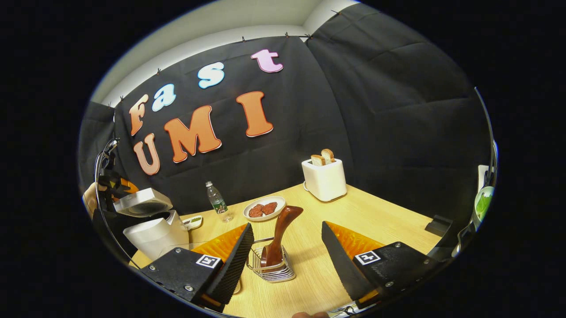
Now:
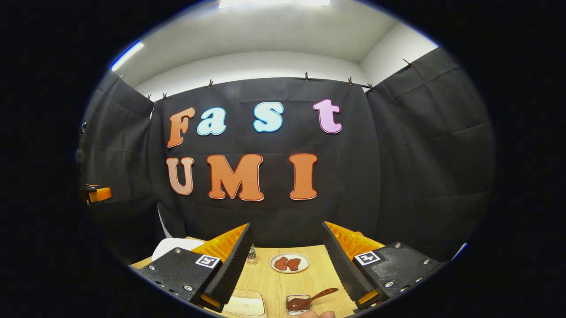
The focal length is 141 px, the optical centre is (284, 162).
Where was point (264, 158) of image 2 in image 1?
[213, 106]
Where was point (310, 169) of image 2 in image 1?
[259, 104]
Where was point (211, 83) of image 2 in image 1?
[159, 70]
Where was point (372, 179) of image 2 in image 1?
[328, 106]
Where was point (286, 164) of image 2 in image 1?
[235, 105]
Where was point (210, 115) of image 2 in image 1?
[161, 93]
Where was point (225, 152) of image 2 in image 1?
[178, 115]
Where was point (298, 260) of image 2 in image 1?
[274, 204]
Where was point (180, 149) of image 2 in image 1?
[142, 131]
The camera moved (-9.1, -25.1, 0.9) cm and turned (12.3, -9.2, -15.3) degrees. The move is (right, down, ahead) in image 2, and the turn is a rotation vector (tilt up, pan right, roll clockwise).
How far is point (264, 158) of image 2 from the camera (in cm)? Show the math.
Same point in image 1: (213, 106)
Lens distortion: too large to triangulate
Estimated depth ≈ 79.0 cm
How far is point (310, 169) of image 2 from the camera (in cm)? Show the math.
Same point in image 1: (259, 104)
Lens distortion: too large to triangulate
Estimated depth ≈ 79.1 cm
